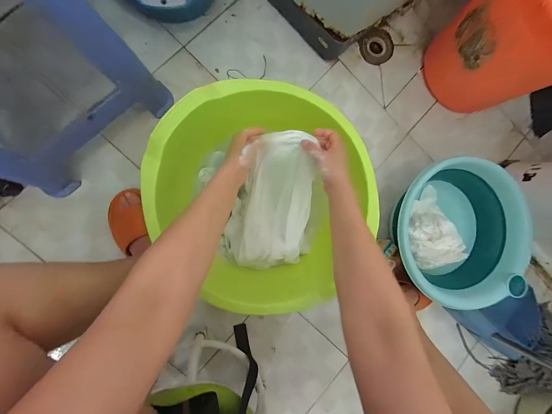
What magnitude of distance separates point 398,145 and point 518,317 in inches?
24.86

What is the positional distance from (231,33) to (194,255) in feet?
2.002

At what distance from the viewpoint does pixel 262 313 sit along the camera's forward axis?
44.9 cm

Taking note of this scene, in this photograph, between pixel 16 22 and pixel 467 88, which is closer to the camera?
pixel 16 22

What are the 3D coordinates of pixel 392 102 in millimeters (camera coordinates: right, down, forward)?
(346, -309, 689)

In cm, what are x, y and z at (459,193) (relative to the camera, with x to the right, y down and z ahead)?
(53.1, -3.8, 67.3)

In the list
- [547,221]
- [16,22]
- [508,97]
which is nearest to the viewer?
[16,22]

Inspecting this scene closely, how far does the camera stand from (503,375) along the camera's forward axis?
2.348 ft

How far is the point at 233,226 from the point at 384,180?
45.7 centimetres

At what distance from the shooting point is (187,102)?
1.357ft

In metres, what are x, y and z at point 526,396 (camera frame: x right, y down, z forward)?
(0.741, 0.561, 0.686)

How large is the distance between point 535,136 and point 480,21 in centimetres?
48.7

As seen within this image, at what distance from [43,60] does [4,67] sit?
0.080m

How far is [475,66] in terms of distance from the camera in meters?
0.547

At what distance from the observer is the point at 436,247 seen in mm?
581

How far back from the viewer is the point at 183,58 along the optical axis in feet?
1.952

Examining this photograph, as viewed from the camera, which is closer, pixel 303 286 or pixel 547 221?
pixel 303 286

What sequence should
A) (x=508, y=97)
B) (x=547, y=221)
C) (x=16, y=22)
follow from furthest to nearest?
(x=547, y=221) > (x=508, y=97) > (x=16, y=22)

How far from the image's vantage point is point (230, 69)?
0.610 metres

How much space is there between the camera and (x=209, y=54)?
0.606 metres

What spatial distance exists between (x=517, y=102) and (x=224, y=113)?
2.924 ft

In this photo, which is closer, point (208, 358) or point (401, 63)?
point (208, 358)

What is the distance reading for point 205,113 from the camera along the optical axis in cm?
53.6
